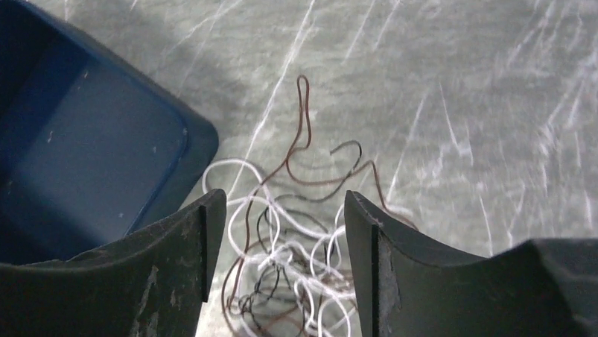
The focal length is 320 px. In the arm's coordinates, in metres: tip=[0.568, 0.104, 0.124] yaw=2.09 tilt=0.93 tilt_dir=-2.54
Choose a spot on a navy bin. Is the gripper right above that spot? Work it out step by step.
Navy bin: at (97, 148)
Spot straight below the gripper: (305, 187)
Gap right in the picture ≈ -0.182 m
Gap up in the picture ≈ 0.033 m
Picture right, in the arm's axes = (cos(yaw), sin(yaw)) = (cos(2.09), sin(2.09)) = (-0.496, 0.868)
Picture up, in the arm's axes = (-sin(yaw), cos(yaw)) = (-0.868, -0.496)
Move = gap right * picture right + gap up * picture up = -0.182 * (-0.496, 0.868) + 0.033 * (-0.868, -0.496) = (0.062, -0.174) m
Target = tip + move = (0.568, 0.104) + (0.062, -0.174) = (0.630, -0.070) m
Length of the move = sqrt(0.062^2 + (-0.174)^2) = 0.185 m
Lined up (within 0.02 m)? 0.185 >= 0.02, so no
